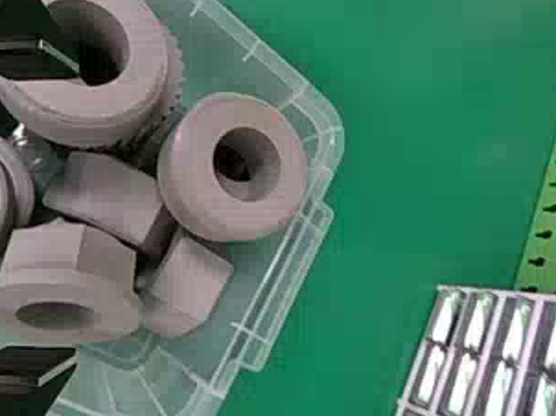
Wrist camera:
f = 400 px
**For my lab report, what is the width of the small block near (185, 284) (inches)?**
Something like 2.1 in.

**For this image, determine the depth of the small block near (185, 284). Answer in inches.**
I'd say 11.9 in.

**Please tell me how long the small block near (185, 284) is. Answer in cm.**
It's 7.8 cm long.

